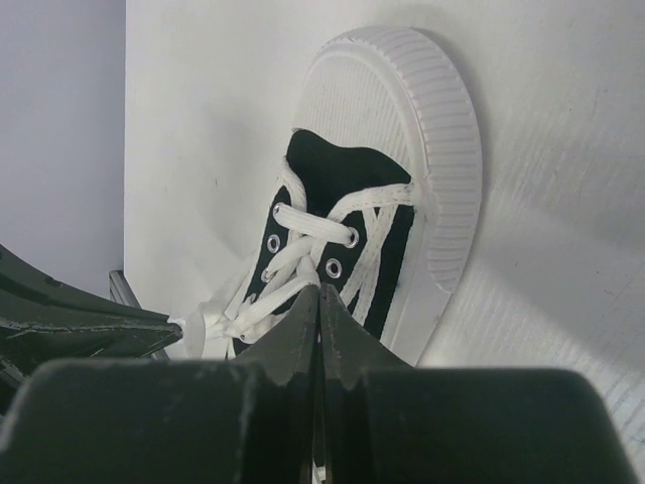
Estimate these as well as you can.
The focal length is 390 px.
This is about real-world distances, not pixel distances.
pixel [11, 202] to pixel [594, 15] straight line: 28 inches
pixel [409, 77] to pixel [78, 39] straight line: 23 inches
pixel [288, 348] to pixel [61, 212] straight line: 27 inches
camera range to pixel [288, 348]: 3 inches
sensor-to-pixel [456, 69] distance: 6 inches
